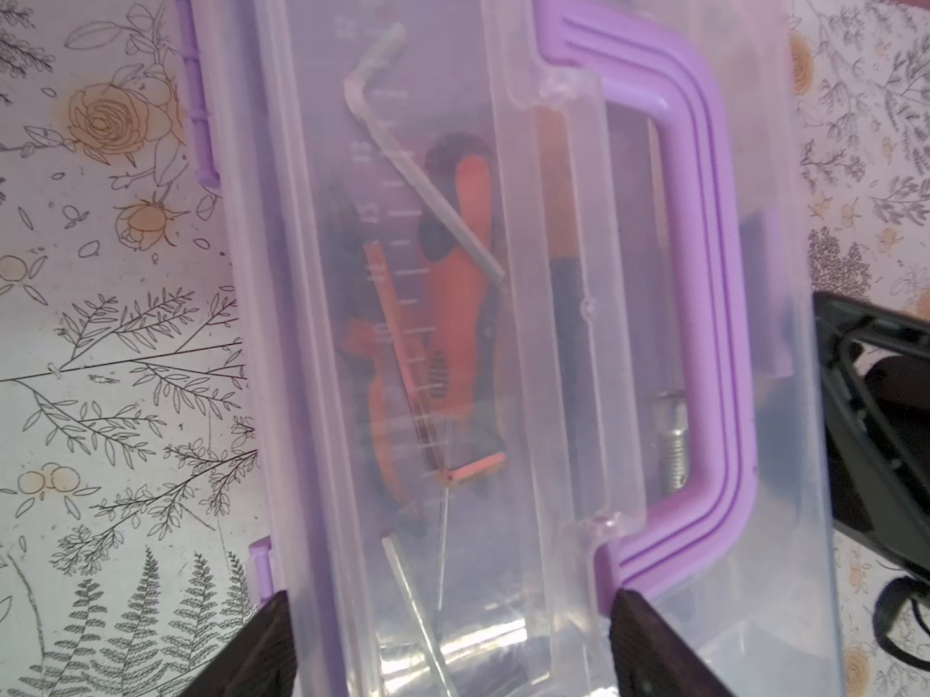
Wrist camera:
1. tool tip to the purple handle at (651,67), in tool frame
4.4 cm right, 10.1 cm up and 5.0 cm forward from the fingertips.
